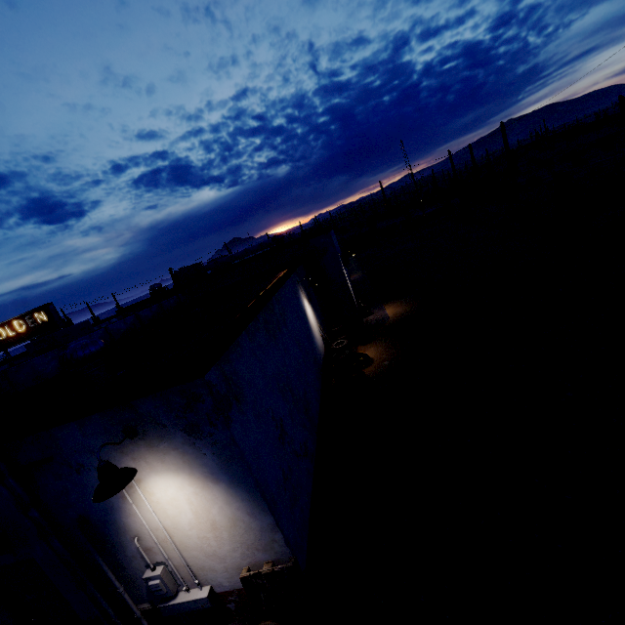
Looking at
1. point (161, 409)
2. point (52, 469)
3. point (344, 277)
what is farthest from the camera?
point (344, 277)

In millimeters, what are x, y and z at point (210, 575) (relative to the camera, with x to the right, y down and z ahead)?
(-1438, 3708, 4402)

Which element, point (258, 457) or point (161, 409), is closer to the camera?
point (161, 409)

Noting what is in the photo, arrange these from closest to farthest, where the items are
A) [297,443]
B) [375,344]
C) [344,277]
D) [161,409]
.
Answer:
[161,409] → [297,443] → [375,344] → [344,277]

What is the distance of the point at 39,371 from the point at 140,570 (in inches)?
134

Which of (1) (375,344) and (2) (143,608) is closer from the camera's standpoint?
(2) (143,608)

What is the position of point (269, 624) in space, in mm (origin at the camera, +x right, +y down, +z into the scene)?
(-562, 4033, 4039)

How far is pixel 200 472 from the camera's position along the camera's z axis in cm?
392

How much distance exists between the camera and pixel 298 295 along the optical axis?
10.6m

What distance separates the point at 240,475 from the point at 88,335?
4.22 m

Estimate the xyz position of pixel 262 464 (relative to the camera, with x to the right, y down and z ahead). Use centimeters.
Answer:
(-67, 204, 419)

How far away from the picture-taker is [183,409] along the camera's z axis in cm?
369

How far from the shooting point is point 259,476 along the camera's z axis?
401 cm

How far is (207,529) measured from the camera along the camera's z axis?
4172 millimetres

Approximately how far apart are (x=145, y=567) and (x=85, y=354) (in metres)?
3.17

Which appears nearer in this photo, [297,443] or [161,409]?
[161,409]

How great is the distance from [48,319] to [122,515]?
19.0 metres

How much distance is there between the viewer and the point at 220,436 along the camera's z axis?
3.75 metres

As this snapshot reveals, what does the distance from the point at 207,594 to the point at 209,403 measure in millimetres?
2945

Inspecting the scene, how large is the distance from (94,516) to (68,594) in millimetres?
1724

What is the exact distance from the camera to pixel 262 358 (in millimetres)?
5480

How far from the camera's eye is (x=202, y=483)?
3.97m

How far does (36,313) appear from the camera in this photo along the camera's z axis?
18016 mm
